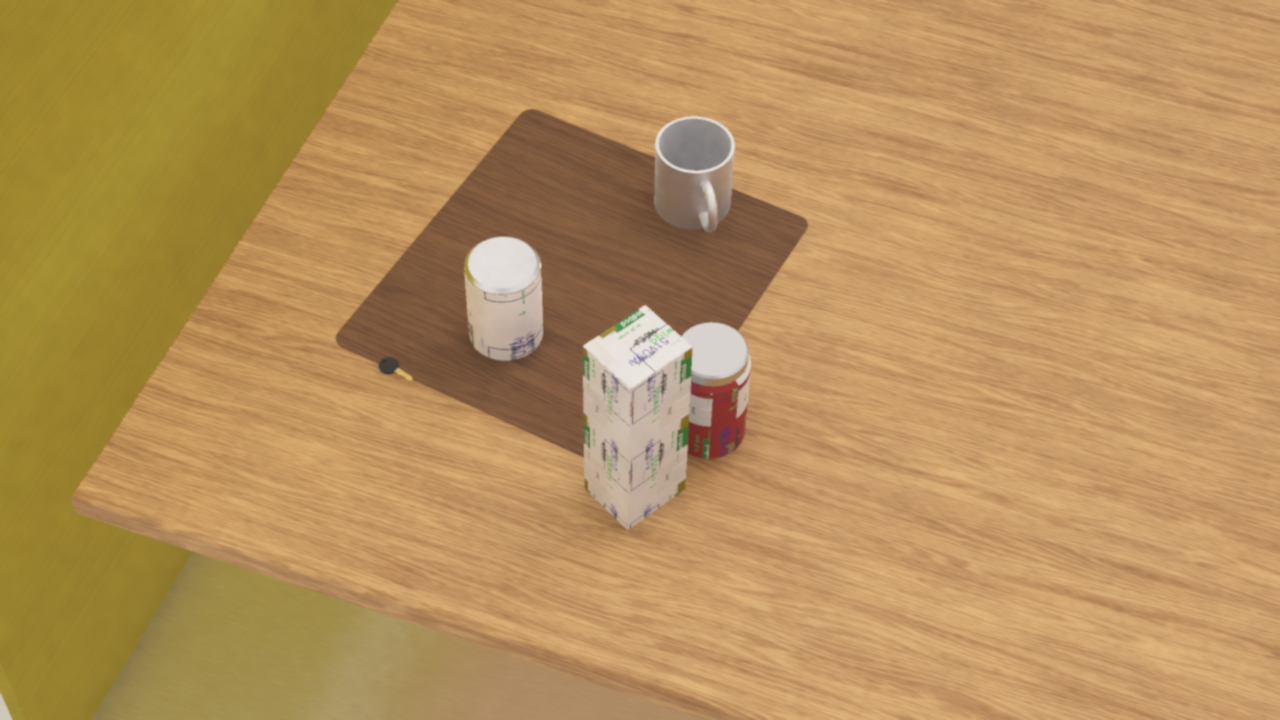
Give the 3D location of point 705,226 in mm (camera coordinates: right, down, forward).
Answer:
(68, -138, 2179)

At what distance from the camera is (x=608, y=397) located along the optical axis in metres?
1.851

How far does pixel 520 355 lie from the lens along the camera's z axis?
209.3 cm

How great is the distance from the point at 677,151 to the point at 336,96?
0.396 meters

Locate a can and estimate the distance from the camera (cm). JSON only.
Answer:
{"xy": [504, 298], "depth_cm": 202.1}

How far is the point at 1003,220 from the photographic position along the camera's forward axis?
7.319ft

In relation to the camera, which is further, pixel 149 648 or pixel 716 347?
pixel 149 648

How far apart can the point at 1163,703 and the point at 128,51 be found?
1.229 m

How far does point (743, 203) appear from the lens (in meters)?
2.239

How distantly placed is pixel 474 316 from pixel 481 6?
519mm

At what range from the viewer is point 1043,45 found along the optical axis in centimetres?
240.2

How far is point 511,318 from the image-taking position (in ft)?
6.710

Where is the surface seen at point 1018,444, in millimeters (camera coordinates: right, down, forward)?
(367, 82, 2045)

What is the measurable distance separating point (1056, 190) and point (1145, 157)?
0.378ft

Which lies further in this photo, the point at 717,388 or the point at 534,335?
the point at 534,335

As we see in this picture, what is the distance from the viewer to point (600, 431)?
6.244 ft

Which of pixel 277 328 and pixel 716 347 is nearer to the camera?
pixel 716 347

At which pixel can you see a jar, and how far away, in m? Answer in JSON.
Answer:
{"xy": [717, 389], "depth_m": 1.941}

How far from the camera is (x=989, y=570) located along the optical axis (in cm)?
195.3
